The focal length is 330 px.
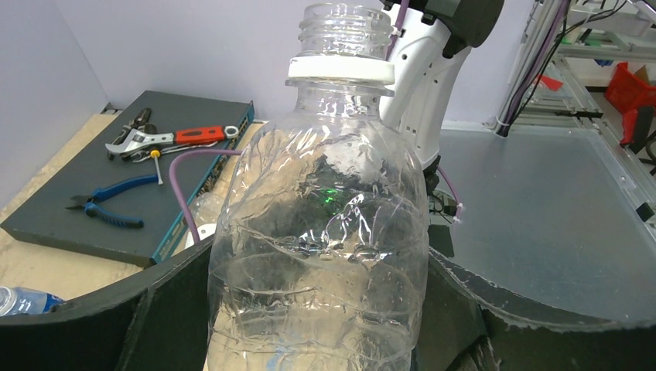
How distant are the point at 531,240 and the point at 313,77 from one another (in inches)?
25.91

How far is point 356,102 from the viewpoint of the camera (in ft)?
0.301

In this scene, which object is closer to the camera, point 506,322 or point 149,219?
point 506,322

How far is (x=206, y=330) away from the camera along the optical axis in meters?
0.115

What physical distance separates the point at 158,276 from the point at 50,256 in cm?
66.2

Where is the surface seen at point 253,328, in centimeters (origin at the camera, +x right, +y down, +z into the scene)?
(-2.1, 3.8, 8.9)

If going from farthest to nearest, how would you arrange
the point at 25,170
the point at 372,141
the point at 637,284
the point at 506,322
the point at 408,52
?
the point at 25,170, the point at 637,284, the point at 408,52, the point at 372,141, the point at 506,322

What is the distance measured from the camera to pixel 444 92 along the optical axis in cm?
43.5

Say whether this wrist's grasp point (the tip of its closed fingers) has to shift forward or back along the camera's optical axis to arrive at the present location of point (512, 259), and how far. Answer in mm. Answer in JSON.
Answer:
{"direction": "forward", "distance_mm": 439}

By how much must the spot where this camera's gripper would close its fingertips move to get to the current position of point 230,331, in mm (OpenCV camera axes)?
(-21, 16, -56)

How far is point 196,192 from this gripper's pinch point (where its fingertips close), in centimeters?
54.7

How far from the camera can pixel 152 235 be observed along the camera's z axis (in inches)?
22.10

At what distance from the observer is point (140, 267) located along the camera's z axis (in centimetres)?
56.4

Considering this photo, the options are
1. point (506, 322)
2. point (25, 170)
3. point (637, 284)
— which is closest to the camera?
point (506, 322)

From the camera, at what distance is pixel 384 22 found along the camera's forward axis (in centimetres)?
9.2

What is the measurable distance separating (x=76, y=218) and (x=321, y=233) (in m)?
0.665

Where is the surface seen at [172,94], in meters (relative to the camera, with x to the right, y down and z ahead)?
(-0.406, -0.235, 0.846)

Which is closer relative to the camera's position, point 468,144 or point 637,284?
point 637,284

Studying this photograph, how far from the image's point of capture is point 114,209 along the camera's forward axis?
0.592 metres

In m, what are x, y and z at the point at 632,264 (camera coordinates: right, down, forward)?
(0.533, 0.138, 0.587)

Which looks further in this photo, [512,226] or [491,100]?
[491,100]

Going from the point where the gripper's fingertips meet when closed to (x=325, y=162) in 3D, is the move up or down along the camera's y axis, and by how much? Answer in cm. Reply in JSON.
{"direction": "up", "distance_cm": 3.1}

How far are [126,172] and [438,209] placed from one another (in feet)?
2.015

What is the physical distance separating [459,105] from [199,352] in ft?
2.736

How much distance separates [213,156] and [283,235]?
65.6 cm

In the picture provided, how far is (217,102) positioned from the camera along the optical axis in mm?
827

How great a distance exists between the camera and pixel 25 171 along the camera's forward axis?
0.689 meters
